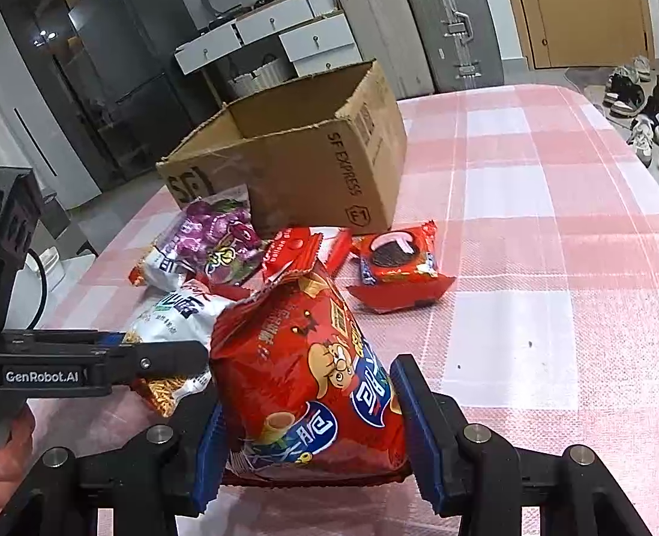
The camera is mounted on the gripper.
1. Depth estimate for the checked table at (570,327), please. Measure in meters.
About 0.195 m
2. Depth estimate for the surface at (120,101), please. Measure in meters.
About 2.352 m
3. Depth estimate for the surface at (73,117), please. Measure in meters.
About 2.520 m
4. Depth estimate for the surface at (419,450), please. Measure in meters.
About 0.081 m
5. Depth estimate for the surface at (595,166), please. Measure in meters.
About 0.295 m
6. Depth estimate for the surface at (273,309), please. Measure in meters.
About 0.093 m
